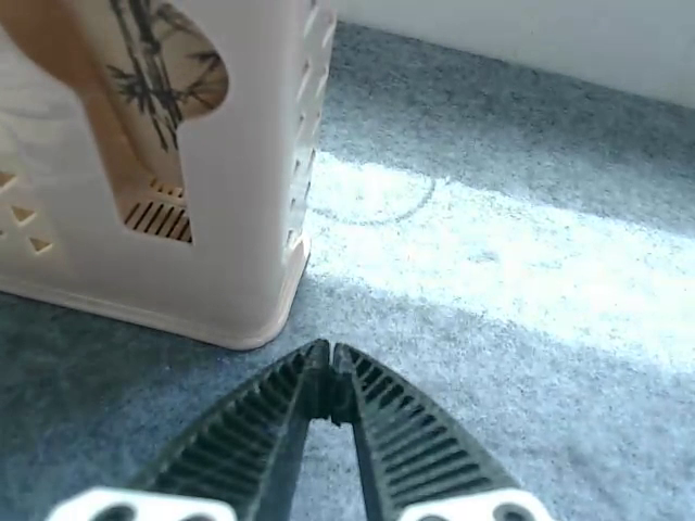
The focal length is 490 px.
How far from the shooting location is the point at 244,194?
128mm

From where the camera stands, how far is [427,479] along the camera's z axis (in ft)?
0.263

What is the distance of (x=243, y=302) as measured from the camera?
171 millimetres

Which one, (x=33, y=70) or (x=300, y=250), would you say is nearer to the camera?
(x=33, y=70)

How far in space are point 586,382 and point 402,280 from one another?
0.089m

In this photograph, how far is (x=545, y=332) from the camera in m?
0.221

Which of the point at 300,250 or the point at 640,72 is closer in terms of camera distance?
the point at 300,250

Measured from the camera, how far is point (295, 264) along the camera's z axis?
0.693ft

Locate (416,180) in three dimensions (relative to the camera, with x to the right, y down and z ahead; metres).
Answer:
(0.031, -0.045, 0.272)

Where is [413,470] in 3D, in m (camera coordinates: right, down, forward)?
(0.009, 0.035, 0.082)

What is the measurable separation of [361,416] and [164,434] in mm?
98

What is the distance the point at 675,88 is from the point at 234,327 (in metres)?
0.385

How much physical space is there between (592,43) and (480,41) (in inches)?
3.21

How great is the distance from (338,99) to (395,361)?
0.182m

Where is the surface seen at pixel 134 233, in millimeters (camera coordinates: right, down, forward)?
(-68, -8, 148)

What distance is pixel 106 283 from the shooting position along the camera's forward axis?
17.5cm

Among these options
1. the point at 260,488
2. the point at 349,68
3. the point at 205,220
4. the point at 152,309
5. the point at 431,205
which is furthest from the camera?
the point at 349,68

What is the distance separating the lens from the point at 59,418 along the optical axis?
0.163 meters

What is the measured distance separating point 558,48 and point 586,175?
0.421ft

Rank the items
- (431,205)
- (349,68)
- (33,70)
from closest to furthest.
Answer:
(33,70), (431,205), (349,68)

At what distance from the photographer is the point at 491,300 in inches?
8.95

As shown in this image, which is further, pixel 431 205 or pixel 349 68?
pixel 349 68

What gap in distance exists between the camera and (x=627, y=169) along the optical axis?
1.036 ft
